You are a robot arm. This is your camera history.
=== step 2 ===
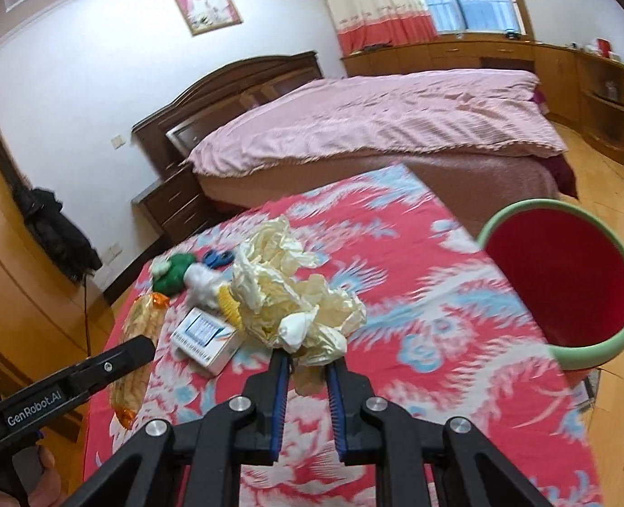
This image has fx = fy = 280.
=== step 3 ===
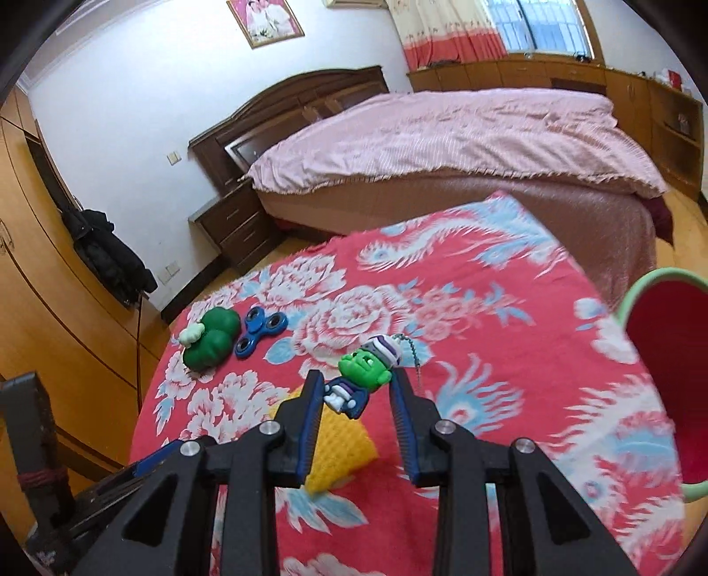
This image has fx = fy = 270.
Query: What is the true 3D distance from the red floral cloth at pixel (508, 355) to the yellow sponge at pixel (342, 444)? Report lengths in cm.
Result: Approx. 13.0cm
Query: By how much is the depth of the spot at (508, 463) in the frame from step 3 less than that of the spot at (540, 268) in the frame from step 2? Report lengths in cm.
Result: 26.9cm
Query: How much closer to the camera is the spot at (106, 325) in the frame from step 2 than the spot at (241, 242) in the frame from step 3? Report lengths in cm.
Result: 42.4cm
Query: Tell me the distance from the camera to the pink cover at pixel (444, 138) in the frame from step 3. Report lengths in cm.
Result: Approx. 68.8cm
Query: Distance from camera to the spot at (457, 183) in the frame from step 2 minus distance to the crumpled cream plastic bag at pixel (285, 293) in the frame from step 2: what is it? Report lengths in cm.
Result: Approx. 55.3cm
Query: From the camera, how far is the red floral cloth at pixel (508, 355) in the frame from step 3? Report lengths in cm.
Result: Approx. 17.1cm
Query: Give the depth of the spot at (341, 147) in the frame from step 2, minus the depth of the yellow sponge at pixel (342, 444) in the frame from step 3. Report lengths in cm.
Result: 75.4cm
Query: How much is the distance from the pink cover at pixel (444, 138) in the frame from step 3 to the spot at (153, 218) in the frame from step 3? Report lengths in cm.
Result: Approx. 181.7cm
